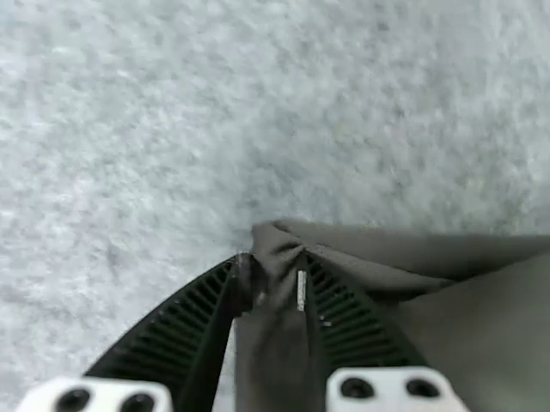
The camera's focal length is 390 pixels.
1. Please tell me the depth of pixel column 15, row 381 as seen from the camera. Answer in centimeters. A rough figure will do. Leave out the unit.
14
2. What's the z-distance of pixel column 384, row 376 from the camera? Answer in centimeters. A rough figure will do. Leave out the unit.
8
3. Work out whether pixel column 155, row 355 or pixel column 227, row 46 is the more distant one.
pixel column 227, row 46
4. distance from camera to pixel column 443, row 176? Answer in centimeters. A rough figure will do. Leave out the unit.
13
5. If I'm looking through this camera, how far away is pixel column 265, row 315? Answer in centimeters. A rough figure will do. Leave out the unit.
13
